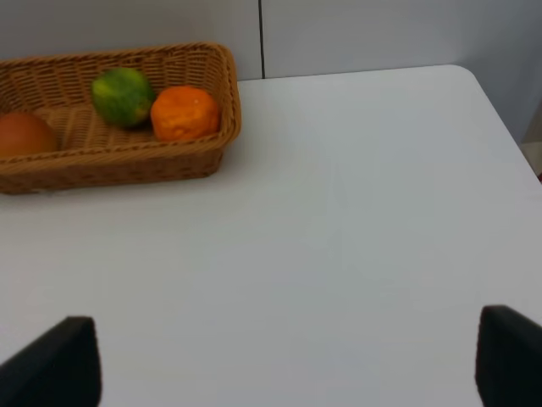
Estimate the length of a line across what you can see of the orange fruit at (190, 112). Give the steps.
True size ≈ 7.0 cm
Opposite edges: (151, 115), (218, 111)
Apparent size = √((218 − 151)² + (115 − 111)²) = 67 px
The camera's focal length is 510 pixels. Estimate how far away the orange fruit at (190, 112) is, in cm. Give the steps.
Depth = focal length × true size / apparent size = 510 × 7.0 / 67 = 53.3 cm
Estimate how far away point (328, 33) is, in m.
0.618
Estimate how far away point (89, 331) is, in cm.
11.5
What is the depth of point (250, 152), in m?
0.567
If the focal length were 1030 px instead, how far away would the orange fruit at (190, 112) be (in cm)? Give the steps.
Depth = focal length × true size / apparent size = 1030 × 7.0 / 67 = 107.6 cm
